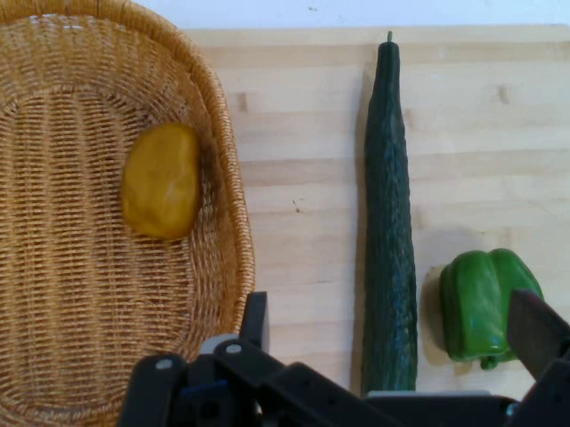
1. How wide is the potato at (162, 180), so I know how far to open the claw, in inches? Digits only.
2.2
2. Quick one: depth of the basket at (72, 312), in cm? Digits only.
40.9
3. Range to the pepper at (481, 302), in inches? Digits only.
15.4
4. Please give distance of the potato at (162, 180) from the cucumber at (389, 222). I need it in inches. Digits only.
7.1
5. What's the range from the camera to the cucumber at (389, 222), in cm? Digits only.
43.0
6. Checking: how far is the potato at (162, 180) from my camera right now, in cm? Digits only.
39.2
